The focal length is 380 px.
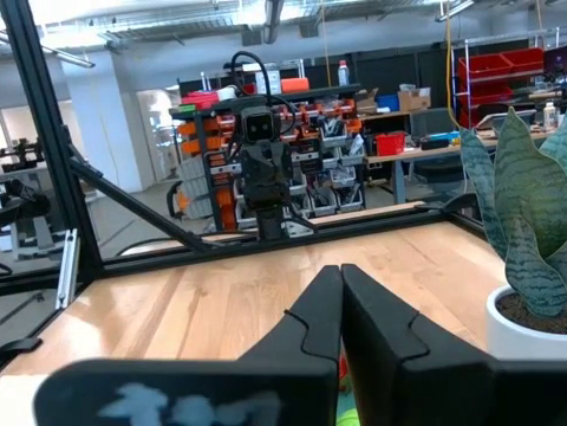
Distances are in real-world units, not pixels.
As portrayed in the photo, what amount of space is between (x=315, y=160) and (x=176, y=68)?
350.1 cm

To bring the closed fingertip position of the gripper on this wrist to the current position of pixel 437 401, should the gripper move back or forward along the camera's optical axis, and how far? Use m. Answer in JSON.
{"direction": "back", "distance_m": 0.064}

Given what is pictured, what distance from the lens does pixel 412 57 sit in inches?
153.68

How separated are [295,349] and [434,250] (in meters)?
0.632

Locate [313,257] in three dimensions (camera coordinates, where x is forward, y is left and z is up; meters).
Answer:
(0.700, -0.056, -0.081)

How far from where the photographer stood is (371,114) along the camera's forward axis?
3.518 metres

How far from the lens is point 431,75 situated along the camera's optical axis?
389.7 centimetres

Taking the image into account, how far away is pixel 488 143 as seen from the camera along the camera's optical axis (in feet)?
7.948

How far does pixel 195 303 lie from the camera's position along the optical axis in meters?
0.590

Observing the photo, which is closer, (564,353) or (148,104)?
(564,353)

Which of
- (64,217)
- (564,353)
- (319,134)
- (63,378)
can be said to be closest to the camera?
(63,378)

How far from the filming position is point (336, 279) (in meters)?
0.091

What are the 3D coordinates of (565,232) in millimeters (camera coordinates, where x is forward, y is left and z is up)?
(253, -195, -13)

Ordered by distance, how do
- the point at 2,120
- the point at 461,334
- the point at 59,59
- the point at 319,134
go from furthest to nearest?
the point at 59,59
the point at 2,120
the point at 319,134
the point at 461,334

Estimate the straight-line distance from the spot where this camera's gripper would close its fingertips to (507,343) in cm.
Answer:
26.2

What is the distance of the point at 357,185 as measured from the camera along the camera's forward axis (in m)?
2.426

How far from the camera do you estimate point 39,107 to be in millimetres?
687

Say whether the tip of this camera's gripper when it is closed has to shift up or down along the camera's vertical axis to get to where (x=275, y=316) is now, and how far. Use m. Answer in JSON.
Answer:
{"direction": "down", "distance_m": 0.120}

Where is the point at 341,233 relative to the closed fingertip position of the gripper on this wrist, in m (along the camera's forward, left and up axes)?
(0.668, -0.104, -0.023)

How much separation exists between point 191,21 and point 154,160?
1877 millimetres

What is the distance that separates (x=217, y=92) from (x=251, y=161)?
7.111 feet

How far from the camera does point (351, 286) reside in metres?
0.087

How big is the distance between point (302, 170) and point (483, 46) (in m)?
3.144

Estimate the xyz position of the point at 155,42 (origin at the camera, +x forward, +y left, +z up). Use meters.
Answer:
(4.997, 1.646, 2.200)

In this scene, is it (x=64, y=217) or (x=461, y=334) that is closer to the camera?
(x=461, y=334)

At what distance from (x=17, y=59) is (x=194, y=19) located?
4.600m

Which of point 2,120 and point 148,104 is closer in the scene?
point 2,120
